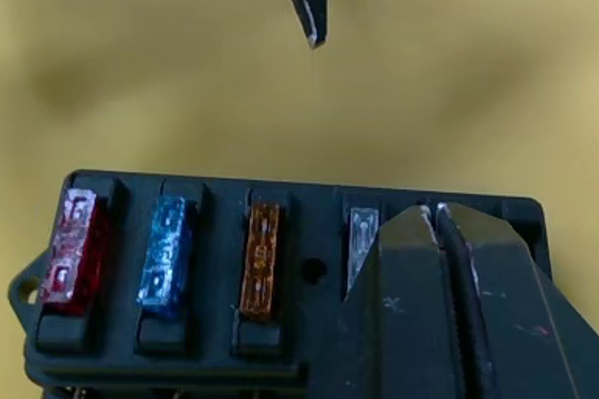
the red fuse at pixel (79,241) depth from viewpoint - 11.0 cm
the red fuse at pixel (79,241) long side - 2.3 cm
